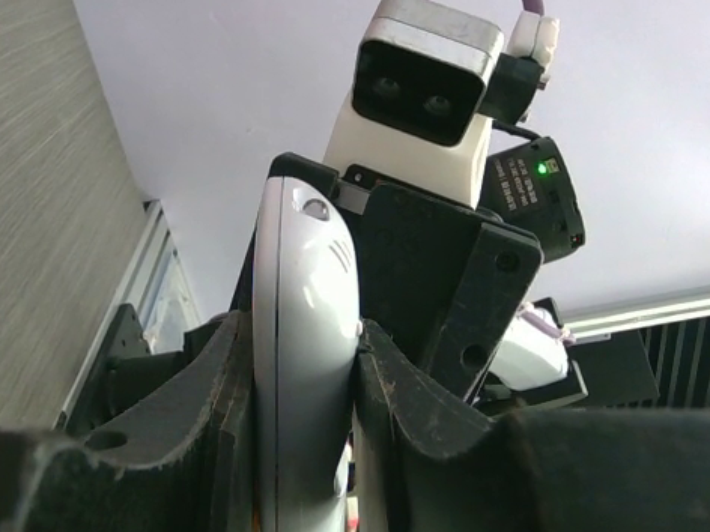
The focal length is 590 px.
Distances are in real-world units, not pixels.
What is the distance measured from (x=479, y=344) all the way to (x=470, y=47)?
9.3 cm

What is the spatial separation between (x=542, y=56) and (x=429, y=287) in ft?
0.267

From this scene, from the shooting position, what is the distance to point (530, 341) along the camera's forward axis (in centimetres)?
45.1

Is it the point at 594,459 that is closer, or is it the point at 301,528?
the point at 594,459

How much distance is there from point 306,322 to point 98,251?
18.35 inches

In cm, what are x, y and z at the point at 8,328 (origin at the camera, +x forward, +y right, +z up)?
(35.3, -21.6, -3.9)

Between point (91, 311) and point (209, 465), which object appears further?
point (91, 311)

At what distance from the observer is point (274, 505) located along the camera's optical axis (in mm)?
110

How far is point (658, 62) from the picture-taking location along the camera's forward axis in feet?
2.266

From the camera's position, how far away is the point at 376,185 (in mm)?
201

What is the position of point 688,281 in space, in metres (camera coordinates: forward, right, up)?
(0.871, 0.477, -0.022)

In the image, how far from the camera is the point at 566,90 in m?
0.699

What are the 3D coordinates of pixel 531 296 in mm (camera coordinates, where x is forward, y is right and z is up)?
(864, 252, -44)

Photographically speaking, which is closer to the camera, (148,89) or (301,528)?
(301,528)

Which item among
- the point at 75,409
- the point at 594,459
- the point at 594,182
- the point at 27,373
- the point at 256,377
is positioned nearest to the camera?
the point at 594,459

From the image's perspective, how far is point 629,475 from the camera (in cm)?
3.3

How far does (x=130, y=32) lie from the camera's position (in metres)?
0.595

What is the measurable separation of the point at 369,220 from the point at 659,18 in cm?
62.7

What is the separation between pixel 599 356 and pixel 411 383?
101.3 centimetres

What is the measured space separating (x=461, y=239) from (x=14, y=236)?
31.8 centimetres

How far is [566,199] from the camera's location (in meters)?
0.269

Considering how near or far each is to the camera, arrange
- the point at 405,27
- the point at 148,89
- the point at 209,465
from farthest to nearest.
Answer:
the point at 148,89 > the point at 405,27 > the point at 209,465

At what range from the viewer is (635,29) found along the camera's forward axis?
66.8 cm
